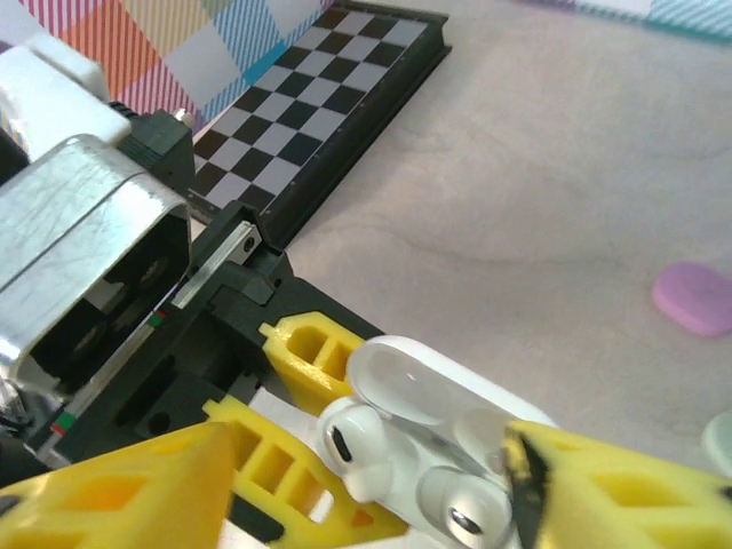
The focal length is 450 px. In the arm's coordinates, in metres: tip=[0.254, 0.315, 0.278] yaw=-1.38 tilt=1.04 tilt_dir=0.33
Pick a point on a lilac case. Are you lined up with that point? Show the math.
Lilac case: pixel (698, 297)
Going straight down, the gripper lands at: (392, 466)
Error right in the image ≈ 0.186 m
Error up in the image ≈ 0.133 m
Image right, in the arm's axes = (cos(yaw), sin(yaw)) = (cos(-1.38), sin(-1.38)) = (0.190, -0.982)
Image up, in the arm's axes = (-sin(yaw), cos(yaw)) = (0.982, 0.190)
Move = error right * image right + error up * image up = 0.186 * (0.190, -0.982) + 0.133 * (0.982, 0.190) = (0.166, -0.157) m
Target = tip + move = (0.254, 0.315) + (0.166, -0.157) = (0.420, 0.158) m
Length of the move = sqrt(0.166^2 + (-0.157)^2) = 0.228 m
Lined up (within 0.02 m)? 0.228 >= 0.02, so no
